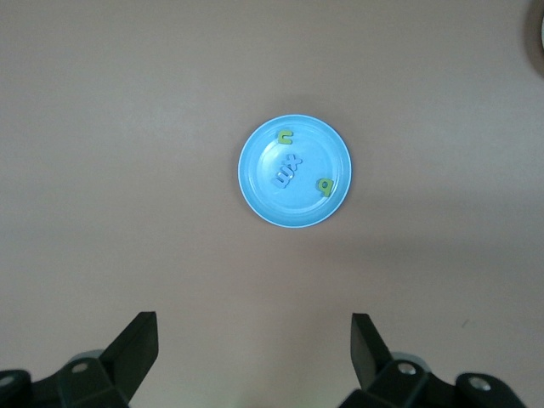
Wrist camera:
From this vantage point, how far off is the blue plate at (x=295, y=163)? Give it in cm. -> 59.5 cm.
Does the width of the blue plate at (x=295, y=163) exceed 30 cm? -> Nope.
